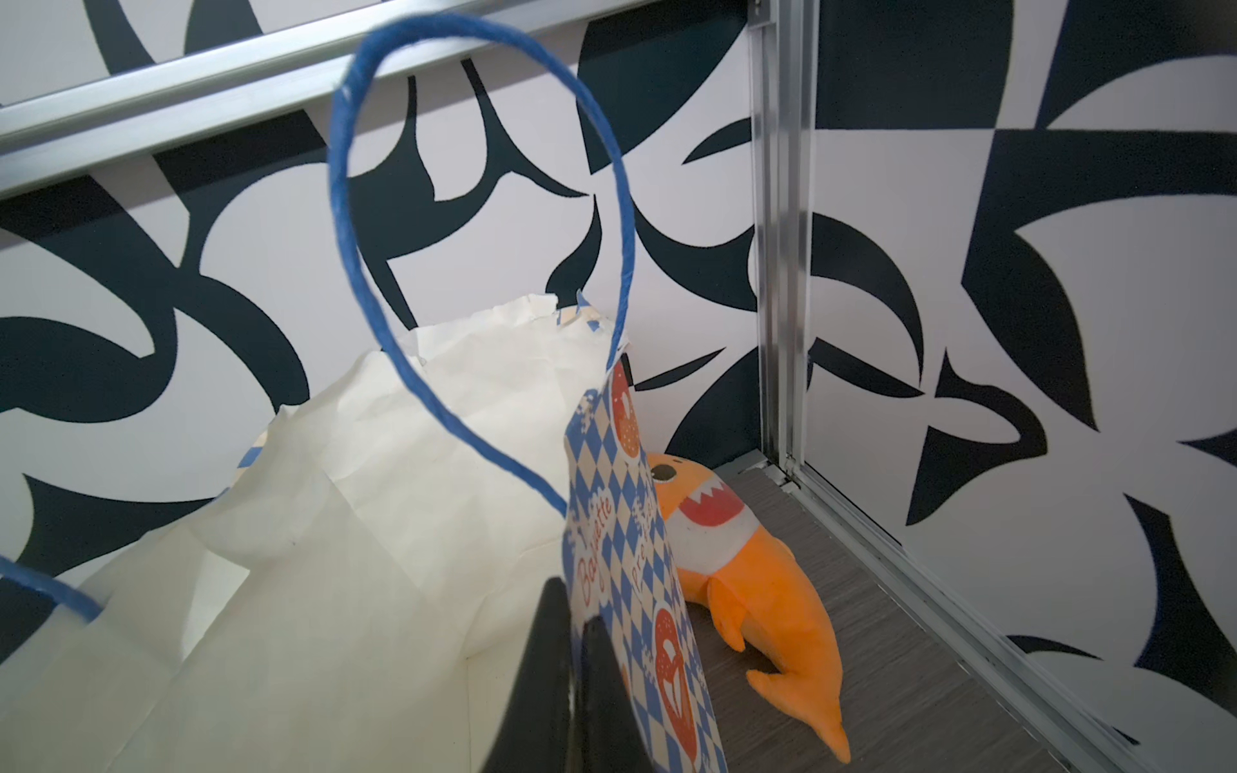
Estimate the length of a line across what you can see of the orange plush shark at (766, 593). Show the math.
Real span ≈ 7.6 cm
Opposite edges: (718, 631), (801, 567)
Span in pixels = √((801 − 718)² + (631 − 567)²) = 105 px
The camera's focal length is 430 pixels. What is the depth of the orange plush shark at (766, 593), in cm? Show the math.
Depth = focal length × real span ÷ span in pixels = 430 × 7.6 ÷ 105 = 31.1 cm
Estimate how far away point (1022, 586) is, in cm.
31.0
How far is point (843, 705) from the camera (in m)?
0.29
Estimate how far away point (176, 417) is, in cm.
31.5
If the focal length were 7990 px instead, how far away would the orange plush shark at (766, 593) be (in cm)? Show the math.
Depth = focal length × real span ÷ span in pixels = 7990 × 7.6 ÷ 105 = 578.3 cm
